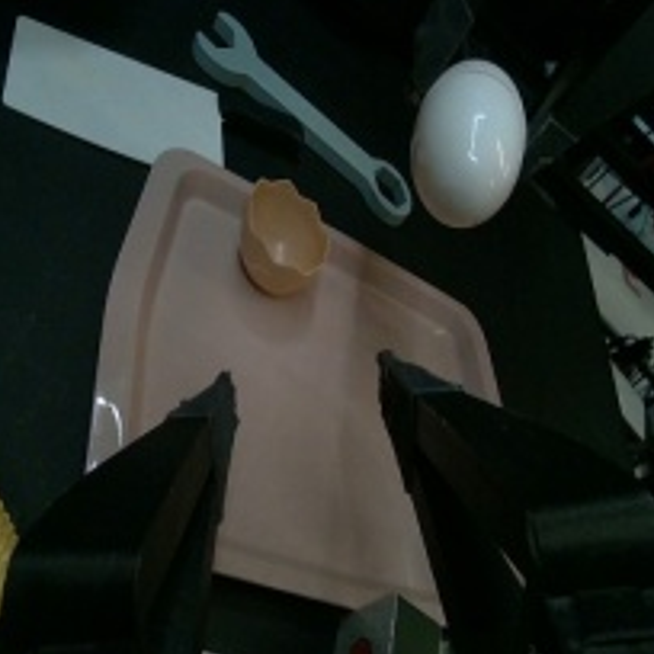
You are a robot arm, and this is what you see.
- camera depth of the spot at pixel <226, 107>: 27.9cm
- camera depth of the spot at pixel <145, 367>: 19.7cm
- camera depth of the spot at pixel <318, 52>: 36.6cm
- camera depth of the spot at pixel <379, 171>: 33.9cm
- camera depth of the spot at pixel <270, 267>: 22.7cm
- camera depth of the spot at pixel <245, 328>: 23.0cm
